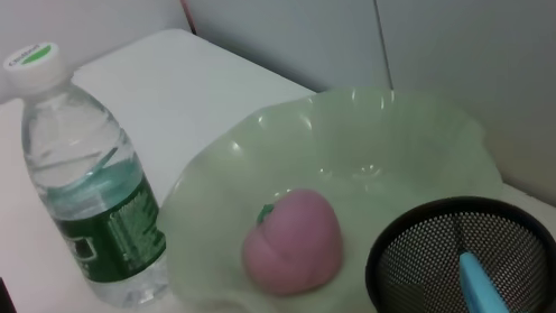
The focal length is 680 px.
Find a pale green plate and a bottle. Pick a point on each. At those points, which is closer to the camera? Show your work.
Pale green plate: pixel (382, 153), depth ≈ 50.7 cm
Bottle: pixel (86, 173), depth ≈ 39.5 cm
Depths: 39.5 < 50.7
Closer: bottle
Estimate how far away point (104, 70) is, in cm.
77.7
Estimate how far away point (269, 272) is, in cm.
40.9
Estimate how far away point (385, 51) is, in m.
0.530
